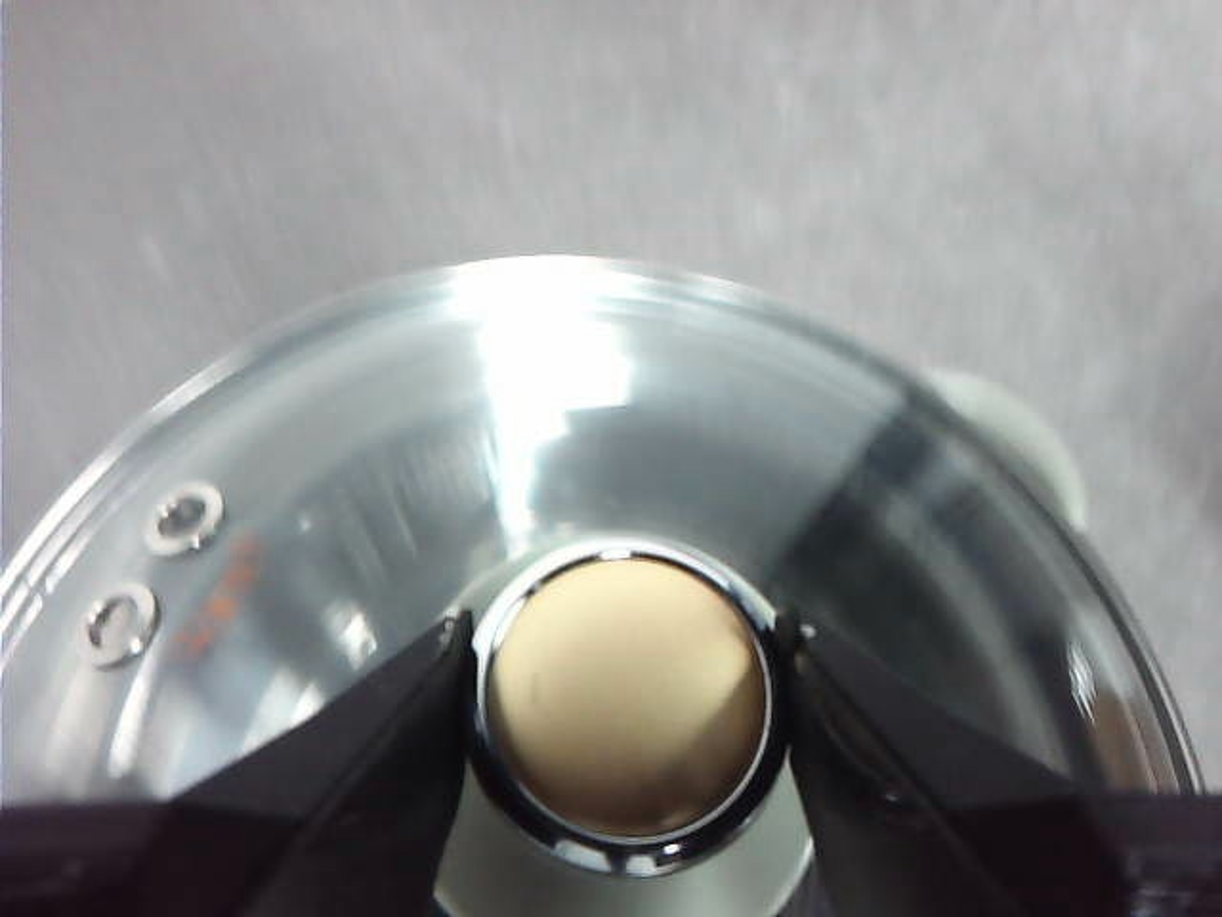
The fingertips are 21 cm off the table.
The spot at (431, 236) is 0 cm above the table.
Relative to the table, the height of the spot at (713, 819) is 22 cm.
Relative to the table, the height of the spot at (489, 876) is 20 cm.
